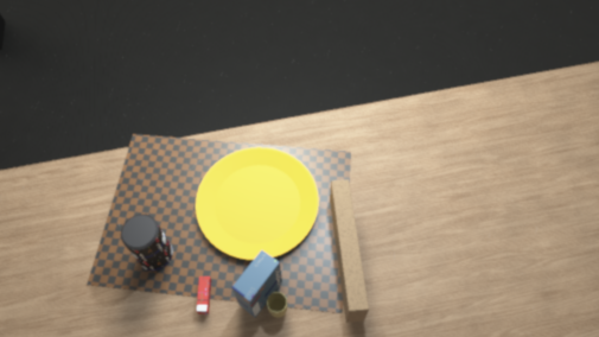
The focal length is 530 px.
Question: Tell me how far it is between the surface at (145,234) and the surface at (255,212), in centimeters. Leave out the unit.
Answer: 23.0

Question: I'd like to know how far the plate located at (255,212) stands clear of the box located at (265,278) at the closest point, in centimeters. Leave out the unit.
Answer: 1.6

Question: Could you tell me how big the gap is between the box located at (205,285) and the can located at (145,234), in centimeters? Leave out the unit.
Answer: 7.1

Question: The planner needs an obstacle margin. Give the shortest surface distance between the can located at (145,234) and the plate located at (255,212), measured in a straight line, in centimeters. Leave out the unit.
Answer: 6.4

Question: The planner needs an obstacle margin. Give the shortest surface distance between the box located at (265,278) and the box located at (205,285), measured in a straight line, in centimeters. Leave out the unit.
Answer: 5.3

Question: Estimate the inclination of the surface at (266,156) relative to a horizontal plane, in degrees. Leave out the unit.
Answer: 21

